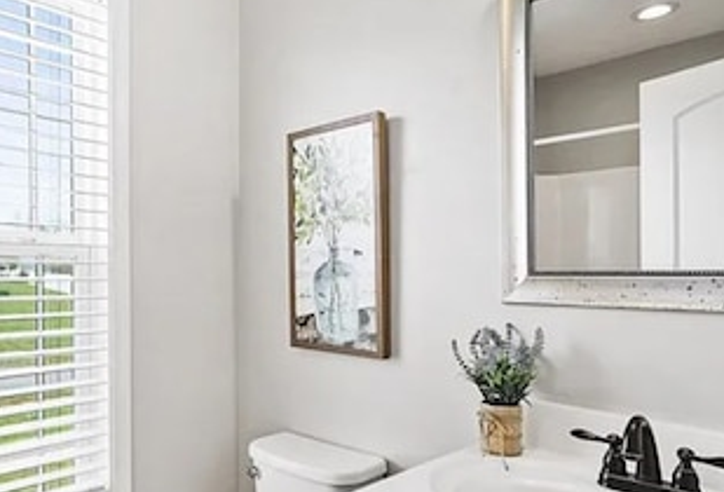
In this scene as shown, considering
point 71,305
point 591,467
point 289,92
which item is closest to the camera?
point 591,467

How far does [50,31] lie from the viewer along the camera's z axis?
1.59 meters

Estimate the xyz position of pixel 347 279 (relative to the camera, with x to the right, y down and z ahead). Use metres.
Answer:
(-0.05, 0.10, 1.79)

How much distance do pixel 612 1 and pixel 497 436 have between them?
0.92 metres

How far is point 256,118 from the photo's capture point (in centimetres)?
207

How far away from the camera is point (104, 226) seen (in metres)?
1.69

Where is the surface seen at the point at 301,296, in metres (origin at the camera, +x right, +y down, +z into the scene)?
(-0.19, 0.15, 1.89)

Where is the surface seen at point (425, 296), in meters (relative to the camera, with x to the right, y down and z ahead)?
(0.14, 0.13, 1.67)

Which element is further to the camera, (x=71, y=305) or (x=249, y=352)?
(x=249, y=352)

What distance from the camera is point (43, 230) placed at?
156 cm

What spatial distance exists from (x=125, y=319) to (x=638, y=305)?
125 cm

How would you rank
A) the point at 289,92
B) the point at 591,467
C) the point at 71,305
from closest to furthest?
the point at 591,467 → the point at 71,305 → the point at 289,92

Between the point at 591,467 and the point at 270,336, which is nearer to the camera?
the point at 591,467

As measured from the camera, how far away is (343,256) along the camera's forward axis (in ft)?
5.91

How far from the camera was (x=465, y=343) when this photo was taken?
160 centimetres

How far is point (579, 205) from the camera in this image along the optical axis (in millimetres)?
1455

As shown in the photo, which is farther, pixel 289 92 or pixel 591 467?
pixel 289 92

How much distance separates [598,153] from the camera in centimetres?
144

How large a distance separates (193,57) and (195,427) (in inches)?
46.6

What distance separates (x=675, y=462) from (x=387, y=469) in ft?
2.16

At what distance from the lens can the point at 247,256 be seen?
2.06m

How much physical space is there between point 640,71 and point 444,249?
0.54m

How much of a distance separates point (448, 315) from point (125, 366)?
902 mm
